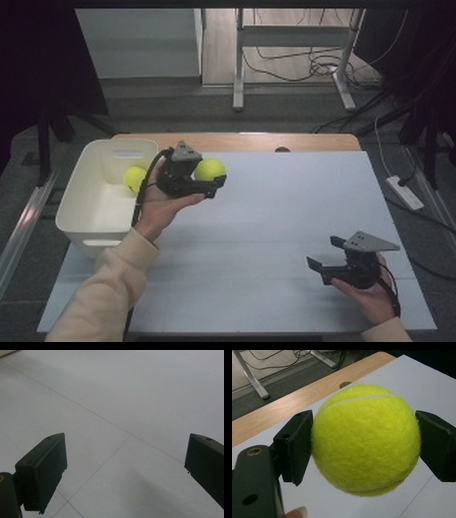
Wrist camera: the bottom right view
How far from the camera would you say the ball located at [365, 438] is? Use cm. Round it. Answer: 6 centimetres.
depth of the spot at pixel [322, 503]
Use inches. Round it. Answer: 10 inches.
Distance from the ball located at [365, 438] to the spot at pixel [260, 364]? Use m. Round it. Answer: 2.10 metres.
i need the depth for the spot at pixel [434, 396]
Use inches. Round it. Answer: 15 inches.
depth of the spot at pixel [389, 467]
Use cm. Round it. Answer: 6 centimetres.
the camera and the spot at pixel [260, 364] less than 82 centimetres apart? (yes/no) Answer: No.
